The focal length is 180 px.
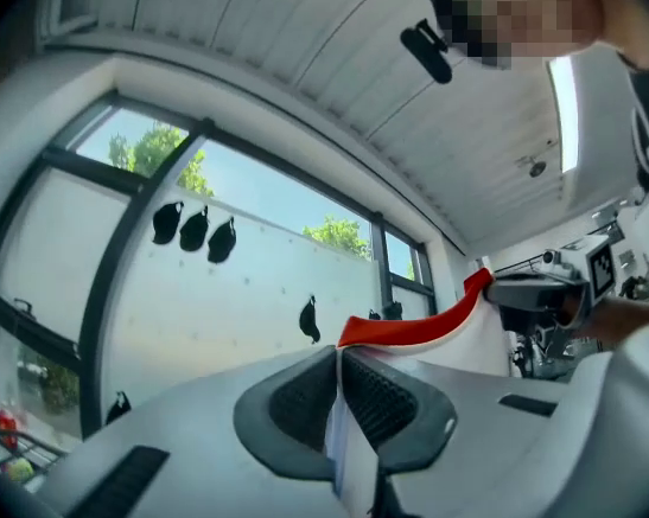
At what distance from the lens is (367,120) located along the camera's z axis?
1201 millimetres

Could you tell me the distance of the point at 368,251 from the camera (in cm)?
157.9

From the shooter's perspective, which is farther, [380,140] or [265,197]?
[380,140]

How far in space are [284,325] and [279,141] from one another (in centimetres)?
123.1

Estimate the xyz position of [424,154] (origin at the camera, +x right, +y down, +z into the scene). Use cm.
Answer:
(91.9, -98.2, 138.8)

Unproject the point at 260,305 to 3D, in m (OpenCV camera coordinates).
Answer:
(-0.338, 0.243, 0.900)

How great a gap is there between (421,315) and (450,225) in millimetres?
1396

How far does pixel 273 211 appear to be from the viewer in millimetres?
1143

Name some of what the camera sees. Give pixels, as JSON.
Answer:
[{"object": "red band", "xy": [408, 328]}]

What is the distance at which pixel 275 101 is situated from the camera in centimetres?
95.1

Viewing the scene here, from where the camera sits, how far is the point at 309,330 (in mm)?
1001

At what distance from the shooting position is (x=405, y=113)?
1.089 meters

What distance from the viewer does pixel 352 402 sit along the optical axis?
3.38 inches

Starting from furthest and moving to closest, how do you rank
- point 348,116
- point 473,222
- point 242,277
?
point 473,222, point 348,116, point 242,277

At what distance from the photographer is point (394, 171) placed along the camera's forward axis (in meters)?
1.467

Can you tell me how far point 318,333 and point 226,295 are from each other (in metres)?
0.563

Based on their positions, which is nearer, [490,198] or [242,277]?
[242,277]

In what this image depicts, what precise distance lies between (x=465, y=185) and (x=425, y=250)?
0.954m
